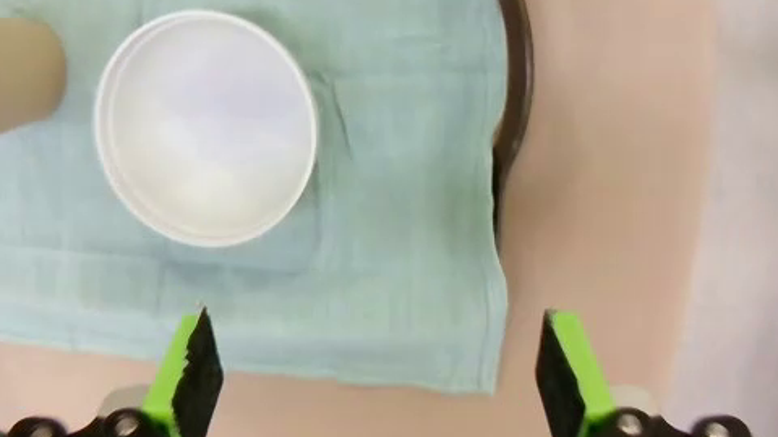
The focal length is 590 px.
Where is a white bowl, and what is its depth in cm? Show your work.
Location: (205, 125)
Edges: (197, 245), (213, 12)
Span in pixels = sqrt((213 - 197)^2 + (245 - 12)^2) = 234 px
Real span: about 11.5 cm
Distance = focal length * real span / span in pixels = 590 * 11.5 / 234 = 29.0 cm
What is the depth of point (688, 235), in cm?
30.8
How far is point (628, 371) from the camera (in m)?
0.33
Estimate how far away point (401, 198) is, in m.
0.32
